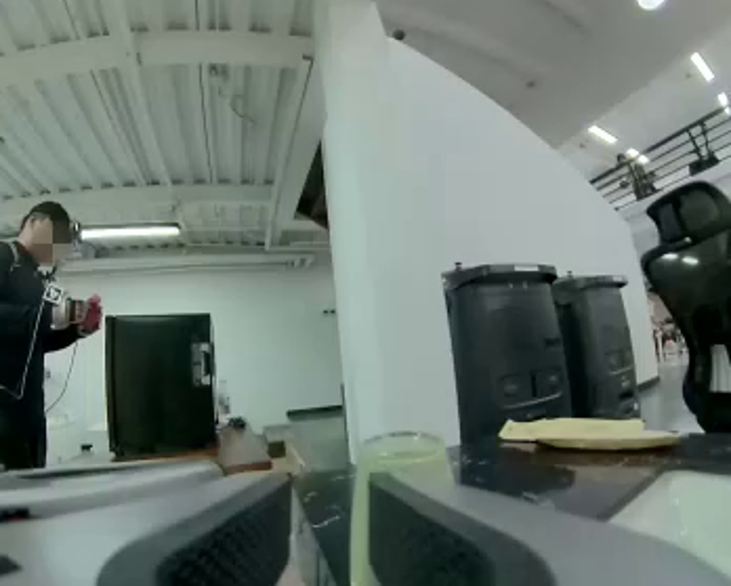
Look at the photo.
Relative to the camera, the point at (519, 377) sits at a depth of 1191 millimetres.
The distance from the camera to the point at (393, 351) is 880 millimetres.
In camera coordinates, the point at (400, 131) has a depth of 1107 millimetres.
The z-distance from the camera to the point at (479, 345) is 1224 millimetres.
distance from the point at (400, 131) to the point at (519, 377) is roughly 1031 millimetres
